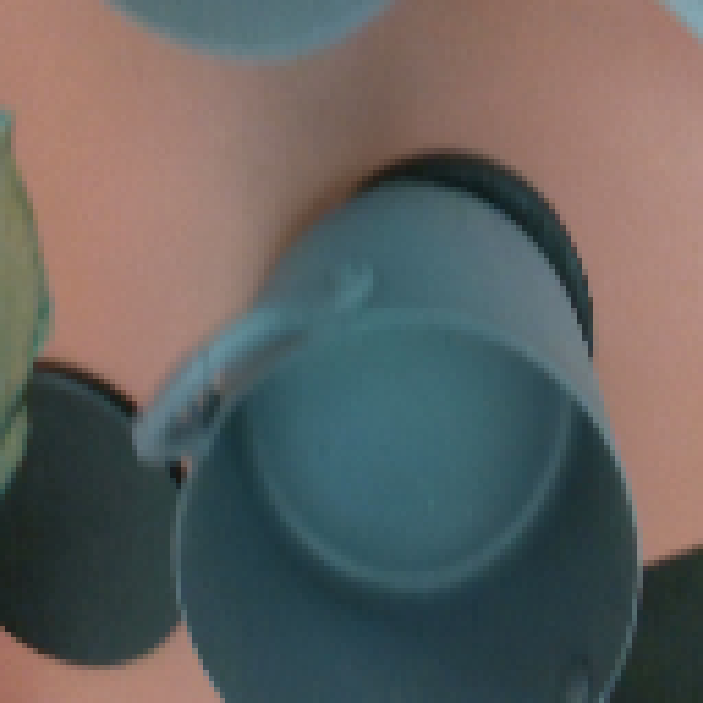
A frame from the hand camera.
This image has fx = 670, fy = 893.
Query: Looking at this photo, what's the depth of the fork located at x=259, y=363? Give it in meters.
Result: This photo doesn't show any fork.
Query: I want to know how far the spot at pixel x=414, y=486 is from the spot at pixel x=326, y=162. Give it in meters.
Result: about 0.097 m
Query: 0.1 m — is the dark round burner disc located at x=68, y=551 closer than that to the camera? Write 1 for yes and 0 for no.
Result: 0
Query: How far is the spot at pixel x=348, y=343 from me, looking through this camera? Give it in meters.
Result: about 0.237 m
